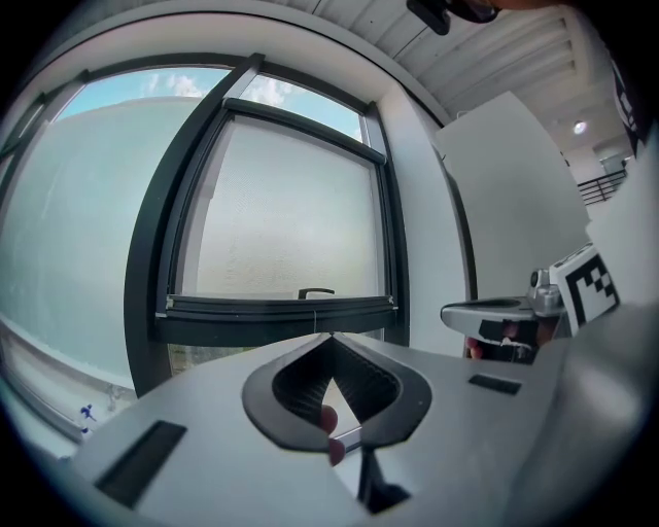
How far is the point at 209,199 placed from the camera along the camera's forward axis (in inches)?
16.84

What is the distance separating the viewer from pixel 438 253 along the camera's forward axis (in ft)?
1.803

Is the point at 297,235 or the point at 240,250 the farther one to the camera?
the point at 297,235

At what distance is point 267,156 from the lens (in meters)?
0.551

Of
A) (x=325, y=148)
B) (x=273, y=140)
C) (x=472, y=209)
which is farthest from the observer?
(x=325, y=148)

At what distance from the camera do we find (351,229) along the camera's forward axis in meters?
0.698

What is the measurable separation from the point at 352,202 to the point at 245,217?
1.606 ft

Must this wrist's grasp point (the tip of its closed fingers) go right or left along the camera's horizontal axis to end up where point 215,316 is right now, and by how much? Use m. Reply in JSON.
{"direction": "left", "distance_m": 0.313}

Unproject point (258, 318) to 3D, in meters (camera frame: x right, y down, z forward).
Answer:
(-0.201, 0.162, 0.402)

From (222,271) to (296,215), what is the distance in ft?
1.068

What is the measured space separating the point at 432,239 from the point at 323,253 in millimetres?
457

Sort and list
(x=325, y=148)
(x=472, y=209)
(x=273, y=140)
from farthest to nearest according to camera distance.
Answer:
(x=325, y=148) → (x=273, y=140) → (x=472, y=209)

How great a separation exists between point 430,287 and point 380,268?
0.241 metres

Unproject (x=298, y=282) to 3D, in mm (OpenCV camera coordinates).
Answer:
(-113, 74, 538)

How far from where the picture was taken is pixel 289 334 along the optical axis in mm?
441

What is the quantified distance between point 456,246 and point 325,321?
546 millimetres

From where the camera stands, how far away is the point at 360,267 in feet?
2.257

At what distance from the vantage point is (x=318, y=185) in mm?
650

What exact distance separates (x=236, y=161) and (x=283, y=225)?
1.077 ft

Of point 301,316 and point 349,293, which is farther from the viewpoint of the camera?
point 349,293

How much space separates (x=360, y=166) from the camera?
2.662 ft

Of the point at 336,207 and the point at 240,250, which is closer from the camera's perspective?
the point at 240,250

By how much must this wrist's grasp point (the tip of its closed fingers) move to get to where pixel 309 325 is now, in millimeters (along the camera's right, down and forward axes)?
(-75, 154, 365)

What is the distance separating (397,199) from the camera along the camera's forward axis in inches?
28.74

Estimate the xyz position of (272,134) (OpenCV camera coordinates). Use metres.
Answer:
(-0.266, -0.587, 0.573)

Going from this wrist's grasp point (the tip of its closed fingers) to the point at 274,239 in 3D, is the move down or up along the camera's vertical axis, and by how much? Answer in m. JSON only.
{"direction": "up", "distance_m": 0.131}

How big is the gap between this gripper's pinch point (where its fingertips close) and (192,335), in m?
0.451
